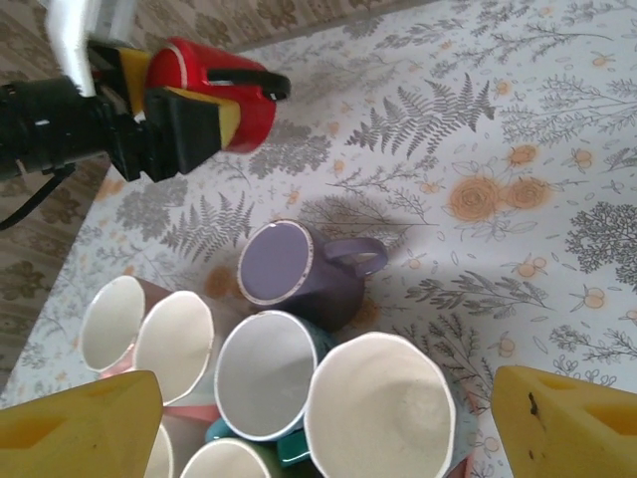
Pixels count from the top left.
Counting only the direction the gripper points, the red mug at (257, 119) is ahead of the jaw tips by 0.253 meters.
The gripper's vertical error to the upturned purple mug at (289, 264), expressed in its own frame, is 0.075 meters down.
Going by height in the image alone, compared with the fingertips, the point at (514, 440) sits lower.
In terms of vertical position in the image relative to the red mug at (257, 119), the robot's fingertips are further down.
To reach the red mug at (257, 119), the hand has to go left.
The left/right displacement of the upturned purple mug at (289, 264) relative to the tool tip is 0.025 meters left.
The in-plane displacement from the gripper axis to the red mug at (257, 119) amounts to 0.051 meters left and 0.026 meters up.
